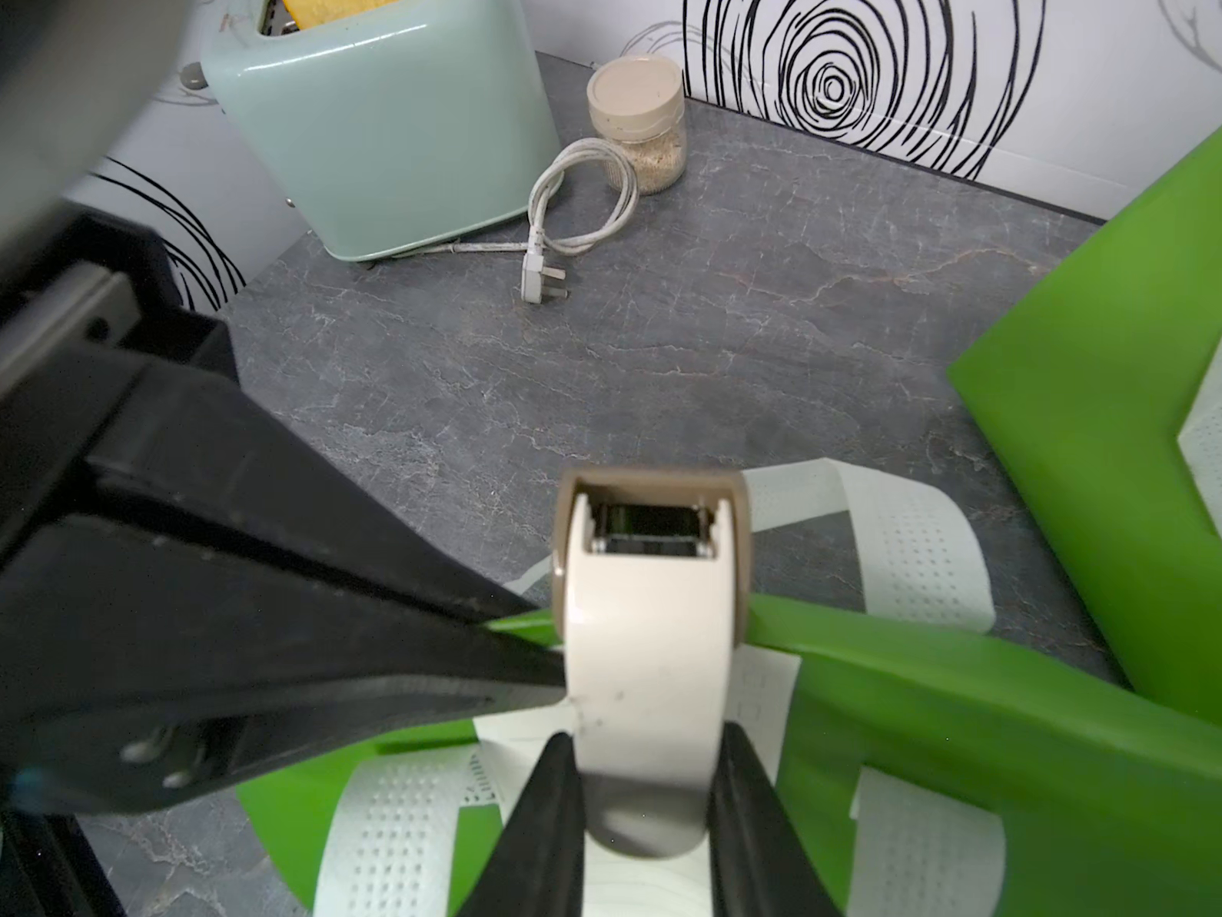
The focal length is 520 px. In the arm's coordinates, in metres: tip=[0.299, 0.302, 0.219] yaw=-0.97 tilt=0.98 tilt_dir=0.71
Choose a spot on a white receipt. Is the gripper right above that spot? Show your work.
White receipt: pixel (763, 692)
Where the gripper would land: (645, 753)
Gap right in the picture ≈ 0.022 m
Gap up in the picture ≈ 0.011 m
Picture right, in the arm's axes = (cos(yaw), sin(yaw)) = (cos(-0.97), sin(-0.97)) = (0.565, -0.825)
Picture up, in the arm's axes = (-sin(yaw), cos(yaw)) = (0.825, 0.565)
Move = gap right × picture right + gap up × picture up = 0.022 × (0.565, -0.825) + 0.011 × (0.825, 0.565) = (0.022, -0.012) m
Goal = tip + move = (0.299, 0.302) + (0.022, -0.012) = (0.321, 0.290) m
Distance to move = √(0.022² + (-0.012)²) = 0.025 m
Lined up (within 0.02 m)? 0.025 ≥ 0.02, so no
